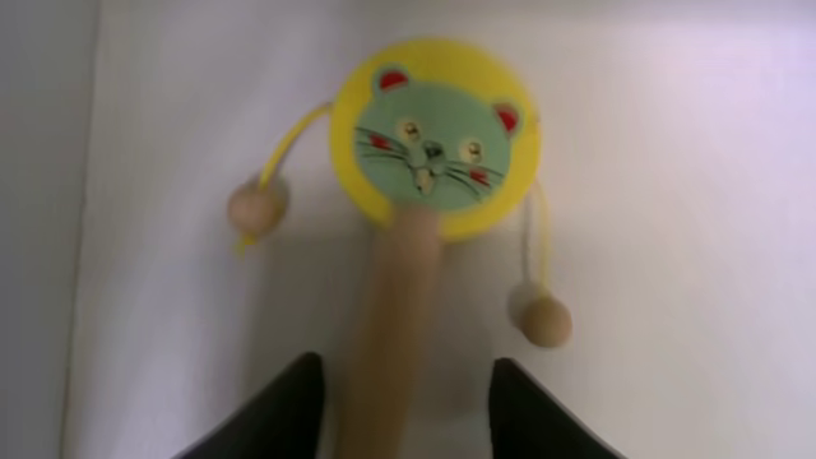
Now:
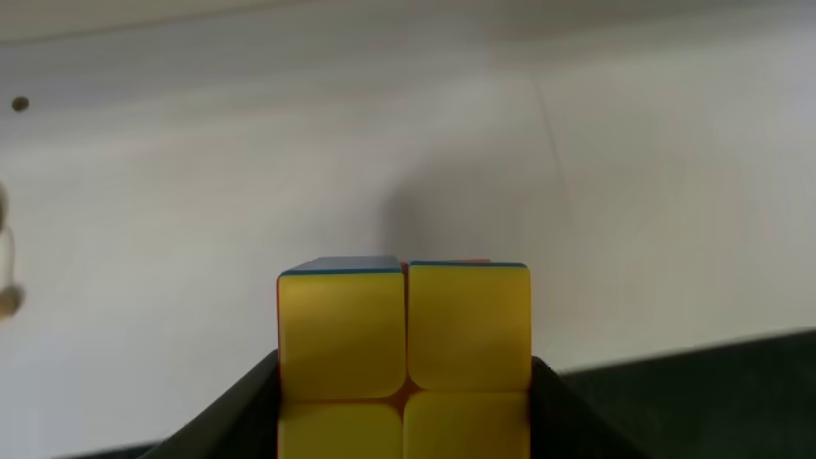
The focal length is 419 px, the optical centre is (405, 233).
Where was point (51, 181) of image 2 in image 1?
[561, 53]
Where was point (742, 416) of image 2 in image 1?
out of view
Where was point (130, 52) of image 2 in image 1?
out of view
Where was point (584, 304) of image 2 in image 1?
out of view
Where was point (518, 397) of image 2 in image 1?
moved
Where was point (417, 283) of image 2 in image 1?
moved
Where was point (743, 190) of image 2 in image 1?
out of view
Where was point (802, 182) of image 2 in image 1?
out of view
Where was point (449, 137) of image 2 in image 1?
out of view
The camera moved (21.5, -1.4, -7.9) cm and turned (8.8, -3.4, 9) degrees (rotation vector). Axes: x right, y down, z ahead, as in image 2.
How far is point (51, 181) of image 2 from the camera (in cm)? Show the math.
Match in image 1: (561, 53)
Lens distortion: small
With the camera's turn undone = (561, 53) rotated by (-8.8, 3.4, -9) degrees = (556, 99)
Disparity in x = 556 − 51 = 505 px
Pixels from centre = 556 − 405 = 151 px
Depth = (focal length × move right − pixels from centre × move ahead) ÷ disparity = (419 × 21.5 − 151 × (-7.9)) ÷ 505 = (9008.5 − (-1192.9)) ÷ 505 = 10201.4 ÷ 505 = 20.2 cm
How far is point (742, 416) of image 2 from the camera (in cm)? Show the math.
Match in image 1: out of view, so can't triangulate
Estimated depth ≈ 17.5 cm
